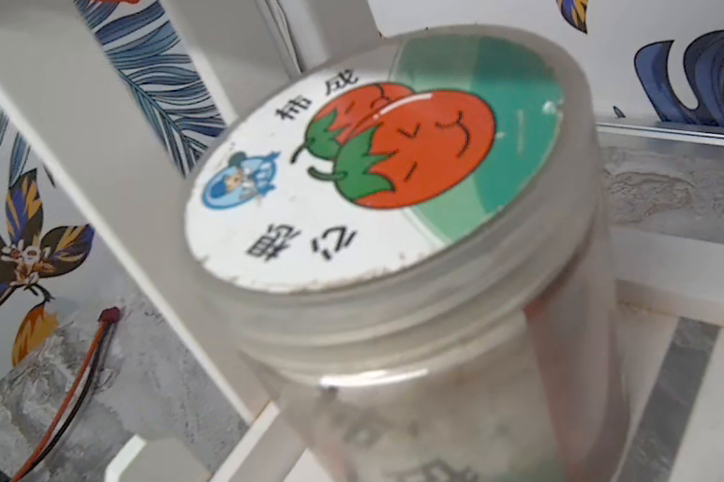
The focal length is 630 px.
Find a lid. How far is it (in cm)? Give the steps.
Pixel: (388, 153)
Edge pixels: (186, 235), (566, 95)
Size in pixels = sqrt((566 - 186)^2 + (235 - 95)^2) = 405 px
True size ≈ 7.3 cm
Depth = focal length * true size / size in pixels = 630 * 7.3 / 405 = 11.4 cm
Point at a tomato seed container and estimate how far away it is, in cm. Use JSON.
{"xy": [394, 208], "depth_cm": 10.5}
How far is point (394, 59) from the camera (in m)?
0.142
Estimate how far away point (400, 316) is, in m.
0.100
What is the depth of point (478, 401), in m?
0.114
